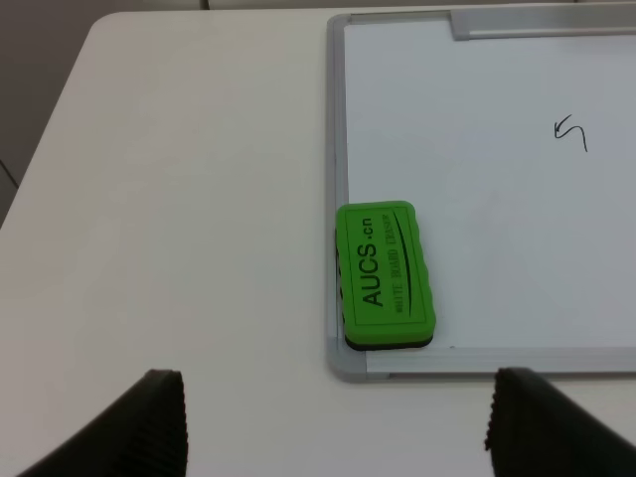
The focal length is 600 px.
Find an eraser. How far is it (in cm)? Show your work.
Position in the image: (385, 290)
Edges: (339, 279), (427, 271)
Size in pixels = sqrt((427 - 339)^2 + (279 - 271)^2) = 88 px
Real size ≈ 5.8 cm
Distance from the camera = focal length * real size / size in pixels = 600 * 5.8 / 88 = 39.5 cm
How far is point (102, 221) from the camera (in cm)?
46.5
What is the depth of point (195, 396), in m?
0.380
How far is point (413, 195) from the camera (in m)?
0.463
